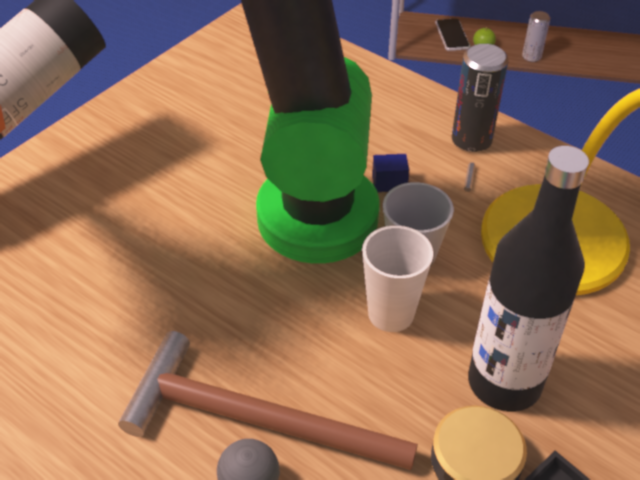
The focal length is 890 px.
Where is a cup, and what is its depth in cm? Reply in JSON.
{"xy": [396, 259], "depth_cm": 93.1}
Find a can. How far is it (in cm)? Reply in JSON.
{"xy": [478, 446], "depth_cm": 81.0}
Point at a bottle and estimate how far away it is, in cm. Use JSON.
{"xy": [530, 292], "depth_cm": 74.1}
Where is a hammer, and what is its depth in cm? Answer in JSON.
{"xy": [250, 410], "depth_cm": 84.7}
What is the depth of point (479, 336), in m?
0.839
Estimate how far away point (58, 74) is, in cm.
98.0
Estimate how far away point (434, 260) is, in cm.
100.2
